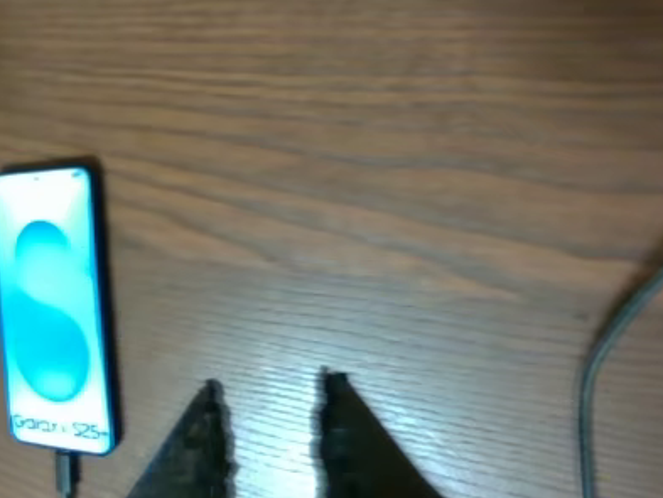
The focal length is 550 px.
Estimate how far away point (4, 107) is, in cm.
31.2
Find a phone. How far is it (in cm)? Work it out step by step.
Position in the image: (48, 205)
Endpoints: (42, 164), (66, 450)
Span in the image = √((66 − 42)² + (450 − 164)²) = 287 px
Physical span ≈ 16.1 cm
Depth = focal length × physical span ÷ span in the image = 550 × 16.1 ÷ 287 = 30.9 cm
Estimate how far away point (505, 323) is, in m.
0.227
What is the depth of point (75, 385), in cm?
30.3
